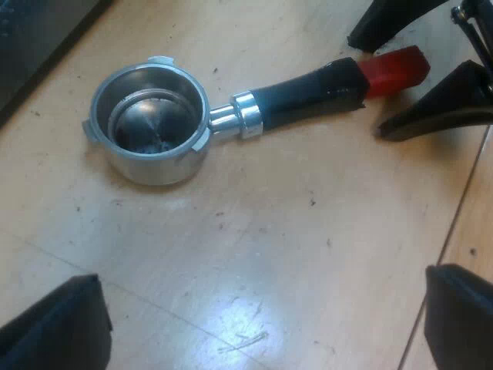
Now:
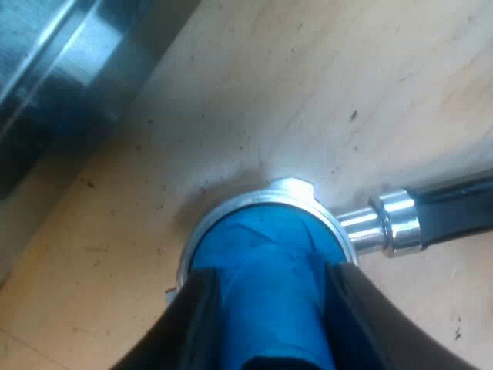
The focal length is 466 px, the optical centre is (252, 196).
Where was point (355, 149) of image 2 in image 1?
[219, 88]
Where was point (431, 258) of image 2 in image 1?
[283, 151]
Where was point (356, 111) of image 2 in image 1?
[216, 68]
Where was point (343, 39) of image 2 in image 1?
[202, 31]
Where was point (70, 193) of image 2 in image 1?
[22, 118]
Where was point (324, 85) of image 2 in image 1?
[193, 55]
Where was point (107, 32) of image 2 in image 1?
out of view
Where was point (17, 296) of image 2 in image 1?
out of view
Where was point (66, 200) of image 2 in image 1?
[20, 122]
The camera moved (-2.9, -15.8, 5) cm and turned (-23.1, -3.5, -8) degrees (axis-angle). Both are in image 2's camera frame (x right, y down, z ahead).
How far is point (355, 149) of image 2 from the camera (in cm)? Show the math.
Match in image 1: (219, 88)
Lens distortion: small
Corrected for the turn = (219, 88) rotated by (23.1, 3.5, 8) degrees = (278, -146)
Shift in y = -146 - 149 = -295 px
Pixels from centre = -146 - 196 = -342 px
Depth = (focal length * move down - pixels from centre * move ahead) / shift = (466 * (-15.8) - (-342) * 5) / (-295) = (-7362.8 - (-1710)) / (-295) = -5652.8 / (-295) = 19.2 cm
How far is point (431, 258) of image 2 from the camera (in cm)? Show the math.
Match in image 1: (283, 151)
Lens distortion: small
Corrected for the turn = (283, 151) rotated by (23.1, 3.5, 8) degrees = (339, -51)
Shift in y = -51 - 258 = -309 px
Pixels from centre = -51 - 196 = -247 px
Depth = (focal length * move down - pixels from centre * move ahead) / shift = (466 * (-15.8) - (-247) * 5) / (-309) = (-7362.8 - (-1235)) / (-309) = -6127.8 / (-309) = 19.8 cm
